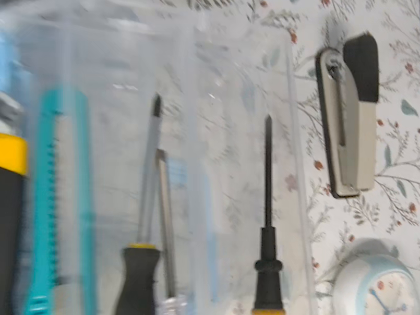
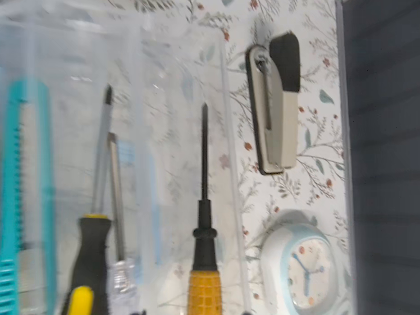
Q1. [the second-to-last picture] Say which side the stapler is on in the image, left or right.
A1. right

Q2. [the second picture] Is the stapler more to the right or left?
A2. right

